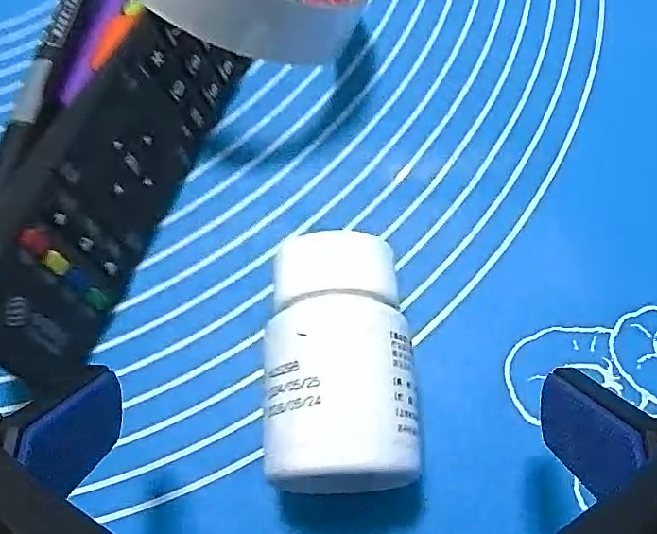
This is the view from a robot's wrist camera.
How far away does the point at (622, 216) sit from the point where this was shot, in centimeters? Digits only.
20.9

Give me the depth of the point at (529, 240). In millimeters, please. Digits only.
208

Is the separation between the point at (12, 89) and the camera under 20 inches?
Yes

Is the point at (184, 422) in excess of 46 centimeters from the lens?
No

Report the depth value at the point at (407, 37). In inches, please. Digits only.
9.7

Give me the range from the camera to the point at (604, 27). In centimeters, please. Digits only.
24.3

